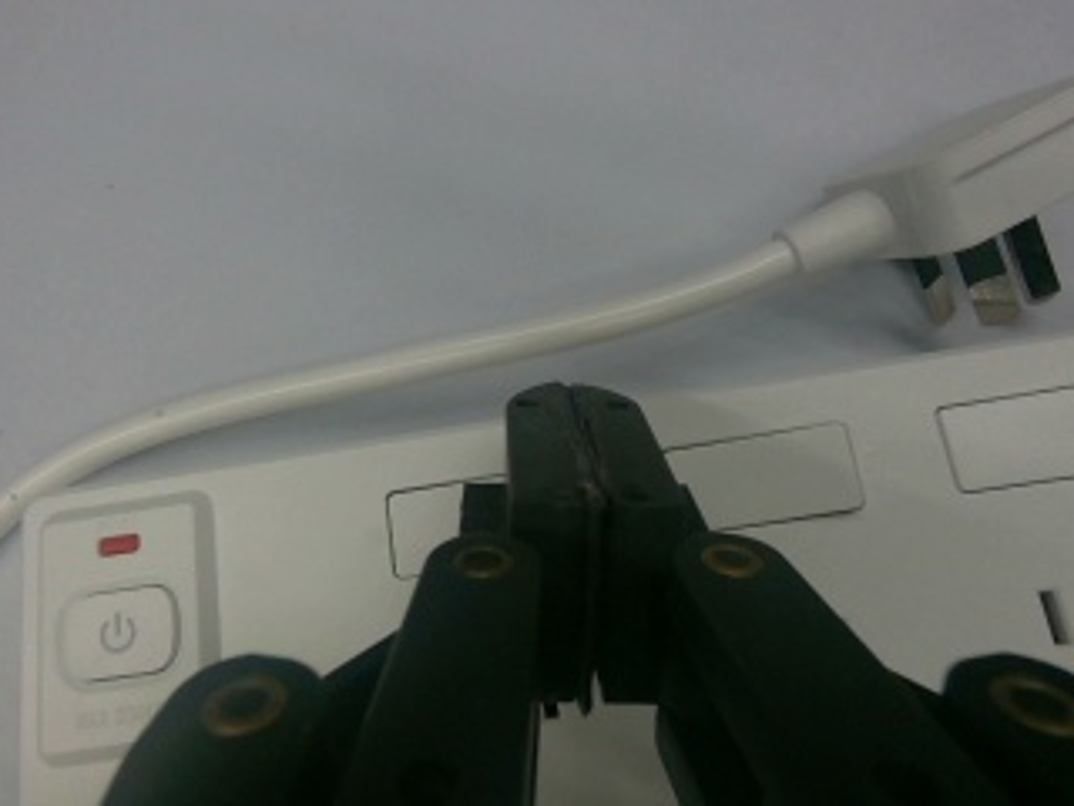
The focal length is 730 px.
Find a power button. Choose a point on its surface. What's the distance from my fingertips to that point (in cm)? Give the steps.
Where the fingertips would meet: pixel (560, 444), depth ≈ 11.2 cm
Power button: pixel (119, 622), depth ≈ 11.3 cm
Ahead = object depth - fingertip depth = 11.3 - 11.2 = 0.1 cm
Right of the fingertips ≈ -6.8 cm
Down from the fingertips ≈ 2.8 cm
Total distance = √(ahead² + right² + down²) = √(0.1² + (-6.8)² + 2.8²) = 7.4 cm
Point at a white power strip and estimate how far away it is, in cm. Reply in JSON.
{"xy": [974, 485], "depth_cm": 10.9}
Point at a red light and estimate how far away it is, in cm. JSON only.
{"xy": [119, 545], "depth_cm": 11.6}
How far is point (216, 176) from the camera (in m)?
0.161
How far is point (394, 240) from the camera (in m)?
0.154
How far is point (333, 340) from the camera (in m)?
0.150
